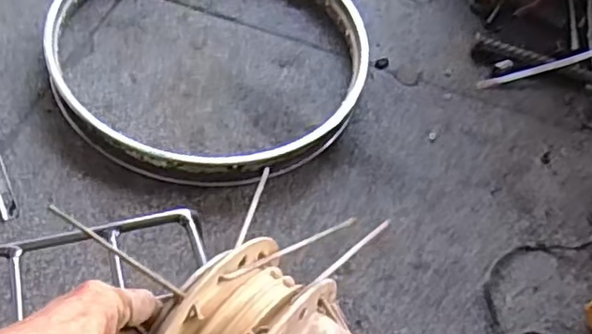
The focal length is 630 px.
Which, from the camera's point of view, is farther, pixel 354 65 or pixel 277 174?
pixel 354 65

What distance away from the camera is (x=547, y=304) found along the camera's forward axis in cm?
81.1

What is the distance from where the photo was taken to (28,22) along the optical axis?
0.95 meters

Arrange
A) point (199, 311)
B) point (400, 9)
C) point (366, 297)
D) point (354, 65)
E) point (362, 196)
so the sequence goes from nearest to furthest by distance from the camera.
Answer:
point (199, 311) → point (366, 297) → point (362, 196) → point (354, 65) → point (400, 9)

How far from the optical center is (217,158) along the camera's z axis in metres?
0.82

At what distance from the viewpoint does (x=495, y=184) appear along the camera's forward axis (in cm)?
91.8

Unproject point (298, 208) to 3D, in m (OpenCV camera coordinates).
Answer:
(0.002, 0.055, 0.835)

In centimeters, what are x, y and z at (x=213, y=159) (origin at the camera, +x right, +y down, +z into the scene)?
(-11.0, -0.9, 82.0)

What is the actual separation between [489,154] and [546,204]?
101 millimetres

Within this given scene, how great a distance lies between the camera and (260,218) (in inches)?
32.00

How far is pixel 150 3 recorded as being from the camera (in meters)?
1.02

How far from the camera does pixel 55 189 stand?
780mm

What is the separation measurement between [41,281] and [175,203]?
192 millimetres

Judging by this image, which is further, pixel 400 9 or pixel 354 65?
pixel 400 9

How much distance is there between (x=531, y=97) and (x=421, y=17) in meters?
0.23

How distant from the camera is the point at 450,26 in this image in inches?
43.21

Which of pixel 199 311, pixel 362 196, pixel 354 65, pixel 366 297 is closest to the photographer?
pixel 199 311

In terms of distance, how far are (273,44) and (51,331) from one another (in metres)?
0.80

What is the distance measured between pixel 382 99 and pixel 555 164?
0.855 feet

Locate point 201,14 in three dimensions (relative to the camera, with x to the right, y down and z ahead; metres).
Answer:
(-0.156, -0.251, 1.027)

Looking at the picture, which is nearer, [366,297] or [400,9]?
[366,297]

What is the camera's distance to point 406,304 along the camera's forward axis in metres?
0.78

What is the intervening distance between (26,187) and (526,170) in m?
0.69
